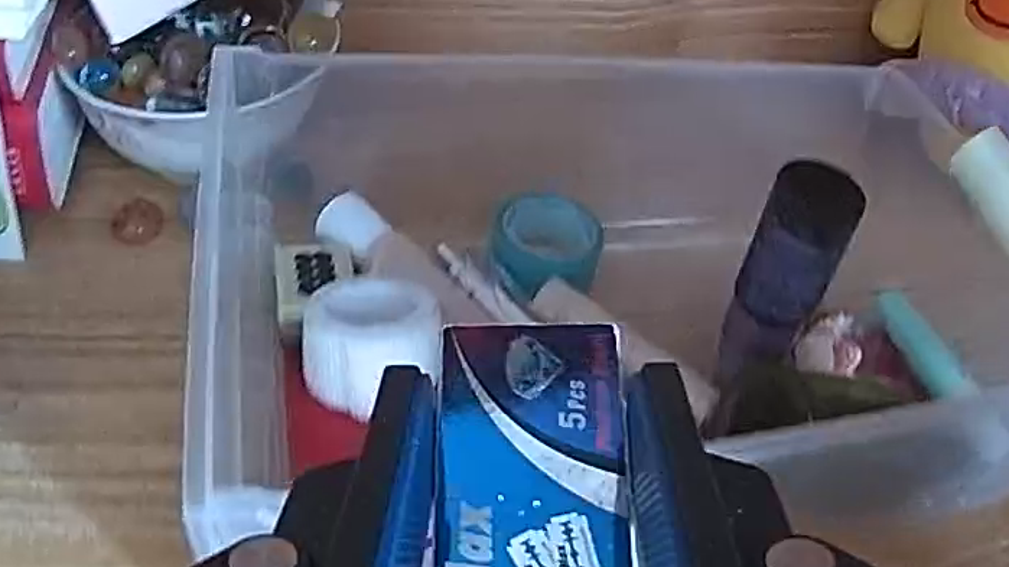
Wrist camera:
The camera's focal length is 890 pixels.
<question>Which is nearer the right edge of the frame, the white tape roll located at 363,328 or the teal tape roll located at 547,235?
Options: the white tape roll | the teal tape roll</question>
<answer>the teal tape roll</answer>
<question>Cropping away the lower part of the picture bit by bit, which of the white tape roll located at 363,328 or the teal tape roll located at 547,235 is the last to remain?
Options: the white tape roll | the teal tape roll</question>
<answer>the teal tape roll</answer>
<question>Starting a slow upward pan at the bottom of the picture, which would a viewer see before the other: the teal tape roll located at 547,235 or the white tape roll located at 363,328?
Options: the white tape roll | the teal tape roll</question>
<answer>the white tape roll</answer>
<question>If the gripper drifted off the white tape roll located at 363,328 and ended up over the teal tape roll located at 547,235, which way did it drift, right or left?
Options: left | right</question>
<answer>right</answer>
